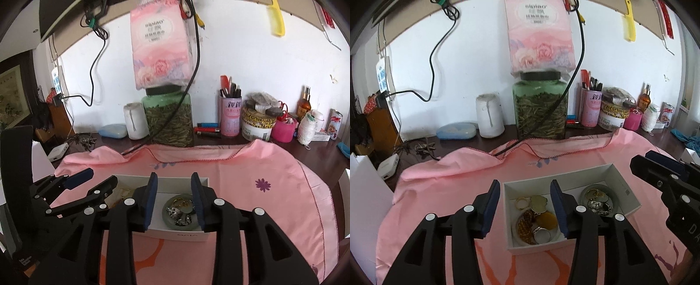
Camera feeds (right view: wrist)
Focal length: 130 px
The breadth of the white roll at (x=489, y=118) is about 7 cm.
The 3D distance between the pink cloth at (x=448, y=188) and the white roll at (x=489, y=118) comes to 20 cm.
